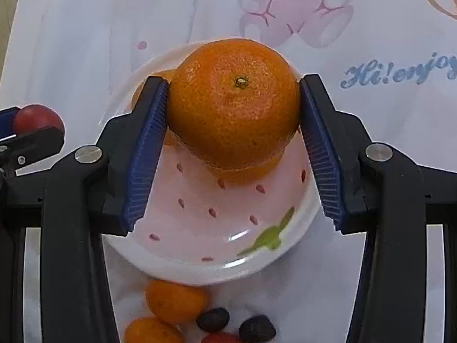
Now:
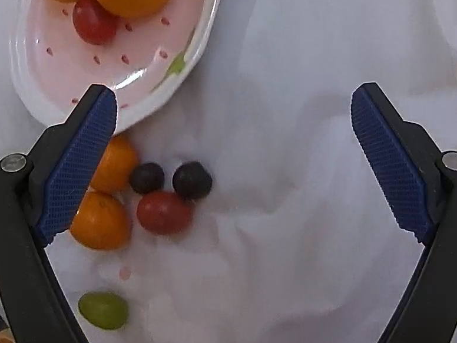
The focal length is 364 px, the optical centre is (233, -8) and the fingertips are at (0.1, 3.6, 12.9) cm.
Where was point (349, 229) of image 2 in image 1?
out of view
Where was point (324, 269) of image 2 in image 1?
out of view
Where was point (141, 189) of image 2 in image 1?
[206, 327]
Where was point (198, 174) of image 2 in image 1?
[265, 328]
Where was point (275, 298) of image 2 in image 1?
out of view
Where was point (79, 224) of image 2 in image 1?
[138, 342]
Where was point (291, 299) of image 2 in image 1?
out of view
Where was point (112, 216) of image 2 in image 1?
out of view
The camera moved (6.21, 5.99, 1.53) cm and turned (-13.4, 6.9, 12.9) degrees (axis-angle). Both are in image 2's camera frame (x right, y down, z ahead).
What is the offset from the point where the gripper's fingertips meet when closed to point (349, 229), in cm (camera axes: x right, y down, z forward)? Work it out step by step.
Match in image 1: out of view, so can't triangulate
Estimated depth: about 14.9 cm
Right of the camera: about 5.9 cm
Down from the camera: about 12.0 cm
From the fingertips = (right, down, depth) - fingertips = (5.9, 12.0, 14.9) - (0.1, 3.6, 12.9) = (5.8, 8.4, 2.0) cm
Would the fingertips close on that exact spot? no
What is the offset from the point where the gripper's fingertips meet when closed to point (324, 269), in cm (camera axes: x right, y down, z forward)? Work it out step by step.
Match in image 1: out of view, so can't triangulate
Estimated depth: about 14.2 cm
Right of the camera: about 4.6 cm
Down from the camera: about 14.1 cm
From the fingertips = (right, down, depth) - fingertips = (4.6, 14.1, 14.2) - (0.1, 3.6, 12.9) = (4.5, 10.5, 1.3) cm
Would the fingertips close on that exact spot? no
